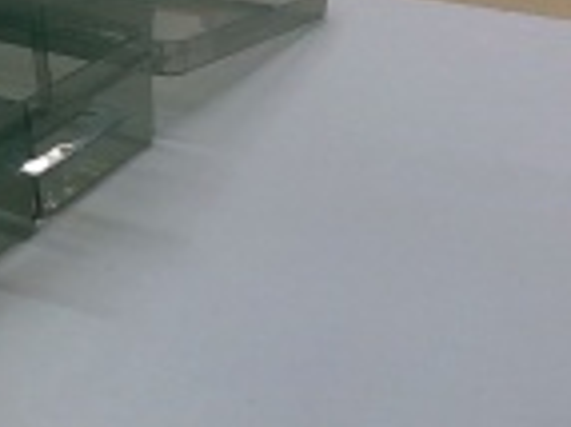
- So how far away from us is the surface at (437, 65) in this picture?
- about 14.3 inches
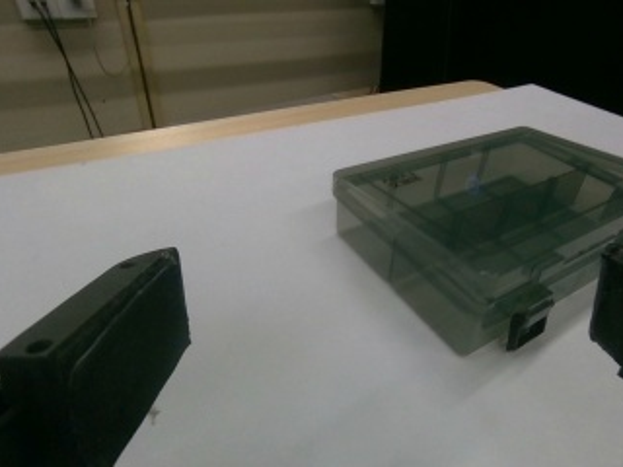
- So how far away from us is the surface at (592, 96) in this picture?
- about 37.3 inches
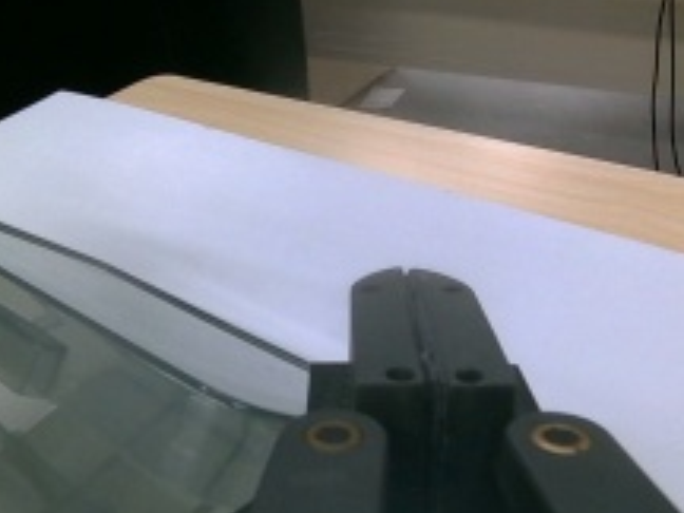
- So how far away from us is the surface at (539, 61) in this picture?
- about 57.1 inches
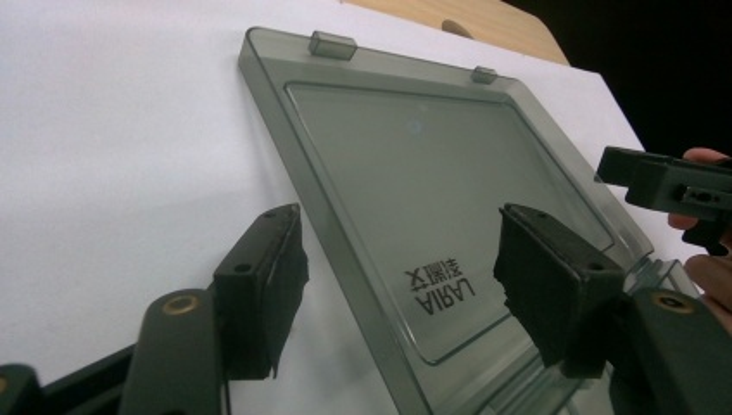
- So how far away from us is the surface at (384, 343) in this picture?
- about 4.1 inches
